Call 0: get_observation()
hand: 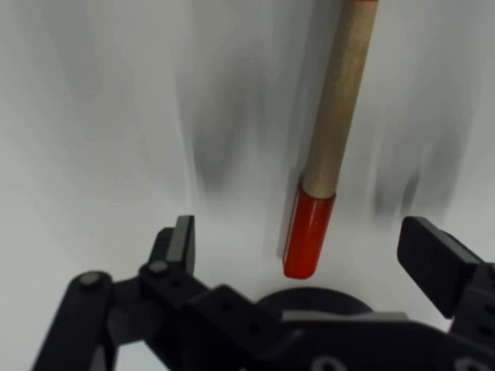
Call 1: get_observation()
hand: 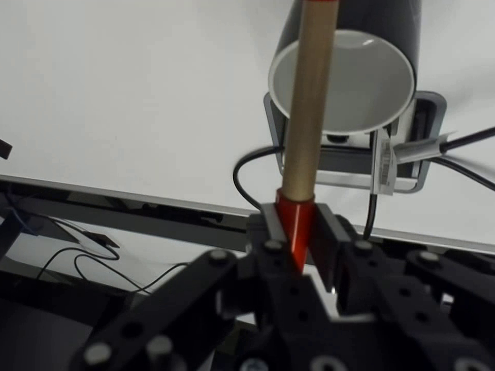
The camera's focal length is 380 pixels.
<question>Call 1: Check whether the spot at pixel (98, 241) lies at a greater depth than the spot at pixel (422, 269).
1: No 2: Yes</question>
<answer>2</answer>
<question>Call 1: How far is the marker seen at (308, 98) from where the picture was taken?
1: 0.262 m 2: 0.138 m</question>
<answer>2</answer>
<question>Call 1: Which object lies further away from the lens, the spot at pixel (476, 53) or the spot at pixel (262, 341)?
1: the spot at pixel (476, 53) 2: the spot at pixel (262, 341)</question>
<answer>1</answer>
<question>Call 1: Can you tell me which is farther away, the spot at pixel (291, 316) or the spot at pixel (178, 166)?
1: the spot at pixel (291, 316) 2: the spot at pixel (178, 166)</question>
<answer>2</answer>
